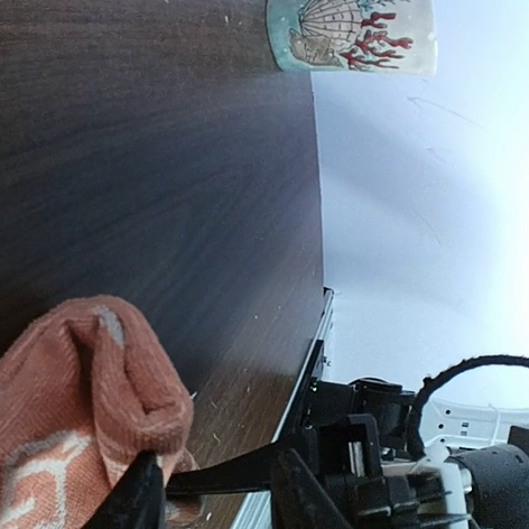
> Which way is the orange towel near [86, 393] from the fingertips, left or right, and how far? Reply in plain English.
That's 4.2 cm to the left.
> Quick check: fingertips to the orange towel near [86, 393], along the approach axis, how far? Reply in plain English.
2.1 cm from the fingertips.
